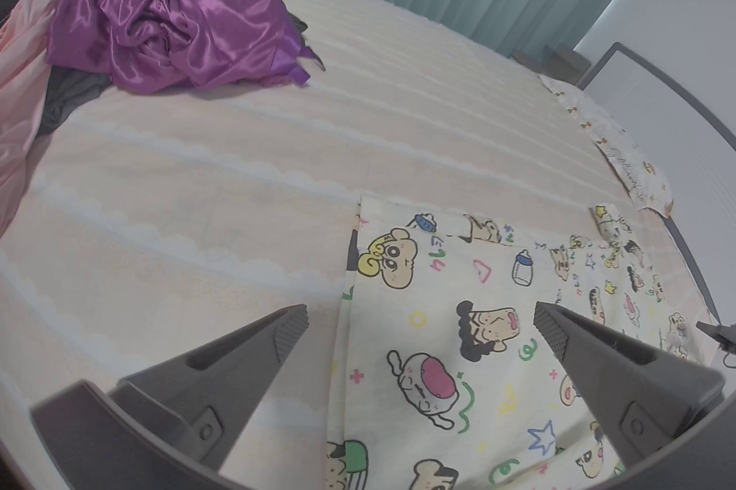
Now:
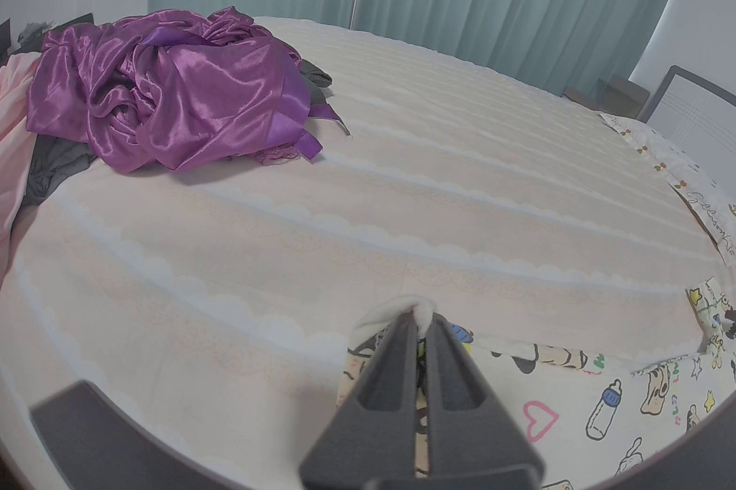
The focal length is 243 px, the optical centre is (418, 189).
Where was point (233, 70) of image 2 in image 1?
[246, 14]
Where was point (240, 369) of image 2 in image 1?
[274, 201]
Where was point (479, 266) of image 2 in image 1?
[419, 156]
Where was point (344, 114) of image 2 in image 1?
[321, 54]
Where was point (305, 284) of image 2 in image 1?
[311, 156]
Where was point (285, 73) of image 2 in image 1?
[284, 19]
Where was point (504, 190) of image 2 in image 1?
[440, 117]
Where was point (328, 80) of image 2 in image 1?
[304, 26]
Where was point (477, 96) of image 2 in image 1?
[427, 49]
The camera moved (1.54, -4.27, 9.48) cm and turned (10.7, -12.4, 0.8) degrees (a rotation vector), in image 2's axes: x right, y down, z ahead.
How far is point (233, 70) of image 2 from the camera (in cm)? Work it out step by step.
Match in image 1: (246, 14)
Lens distortion: too large to triangulate
Depth: about 15.7 cm
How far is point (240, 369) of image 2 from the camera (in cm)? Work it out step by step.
Match in image 1: (274, 201)
Lens distortion: too large to triangulate
Depth: about 8.1 cm
